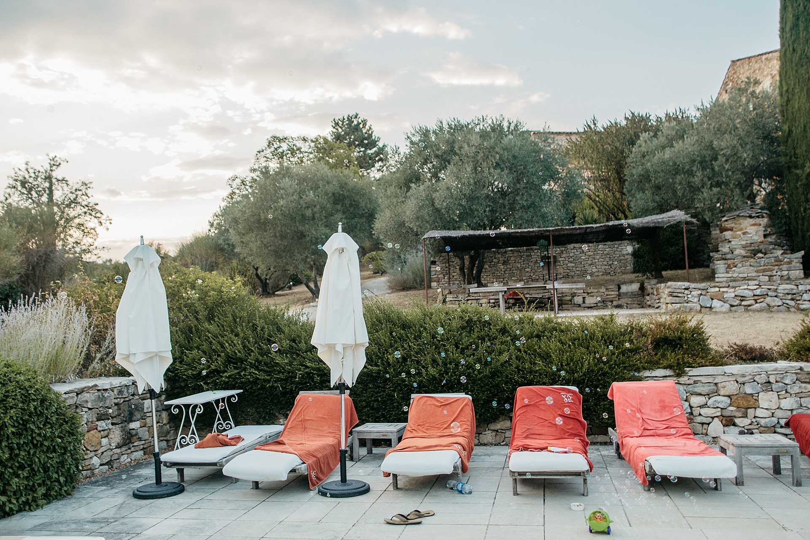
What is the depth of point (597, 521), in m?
3.752
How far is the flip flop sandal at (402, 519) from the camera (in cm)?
419.9
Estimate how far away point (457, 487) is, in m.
4.898
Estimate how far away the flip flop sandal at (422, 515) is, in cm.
430.5
